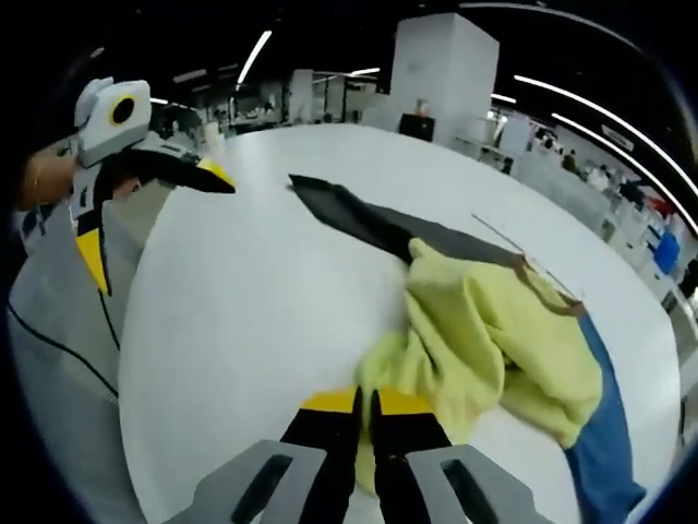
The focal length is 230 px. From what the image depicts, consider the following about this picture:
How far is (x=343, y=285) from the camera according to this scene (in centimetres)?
22.7

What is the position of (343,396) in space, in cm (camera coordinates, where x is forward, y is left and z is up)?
(9.6, 0.9, -5.3)

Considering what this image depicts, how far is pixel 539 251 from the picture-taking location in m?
0.325

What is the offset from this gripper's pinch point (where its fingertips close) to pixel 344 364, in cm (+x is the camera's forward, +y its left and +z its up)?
(3.8, 2.5, -0.7)

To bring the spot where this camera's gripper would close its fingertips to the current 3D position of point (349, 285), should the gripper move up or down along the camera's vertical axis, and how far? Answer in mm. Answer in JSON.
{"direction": "up", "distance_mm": 51}

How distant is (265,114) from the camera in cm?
373.5

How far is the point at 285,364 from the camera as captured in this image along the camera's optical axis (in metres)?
0.160

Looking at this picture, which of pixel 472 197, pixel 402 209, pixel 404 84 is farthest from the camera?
pixel 404 84

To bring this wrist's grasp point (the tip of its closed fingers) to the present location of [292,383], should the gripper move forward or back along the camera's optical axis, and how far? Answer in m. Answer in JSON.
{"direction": "forward", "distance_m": 0.022}

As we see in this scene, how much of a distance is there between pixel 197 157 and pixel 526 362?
33.4cm

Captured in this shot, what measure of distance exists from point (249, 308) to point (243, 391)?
3.18 inches

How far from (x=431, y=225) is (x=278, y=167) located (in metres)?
0.421

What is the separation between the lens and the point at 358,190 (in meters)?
0.413

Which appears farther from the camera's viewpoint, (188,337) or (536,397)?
(188,337)

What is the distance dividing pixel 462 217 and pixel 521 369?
300 mm

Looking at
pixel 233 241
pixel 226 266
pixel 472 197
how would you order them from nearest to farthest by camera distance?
pixel 226 266
pixel 233 241
pixel 472 197

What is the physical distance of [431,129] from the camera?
213.3cm

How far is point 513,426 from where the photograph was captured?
0.126 m

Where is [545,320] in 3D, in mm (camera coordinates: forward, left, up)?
(204, -213, -45)

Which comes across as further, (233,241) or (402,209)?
(402,209)

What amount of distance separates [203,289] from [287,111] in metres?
5.513

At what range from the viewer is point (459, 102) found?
1939 millimetres

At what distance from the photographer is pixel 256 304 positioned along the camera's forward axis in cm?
20.0

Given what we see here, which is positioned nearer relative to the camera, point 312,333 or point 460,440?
point 460,440

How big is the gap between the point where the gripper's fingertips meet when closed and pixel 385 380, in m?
0.009

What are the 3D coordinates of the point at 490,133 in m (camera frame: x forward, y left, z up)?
(1.806, -1.354, 1.561)

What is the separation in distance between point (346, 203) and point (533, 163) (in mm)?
913
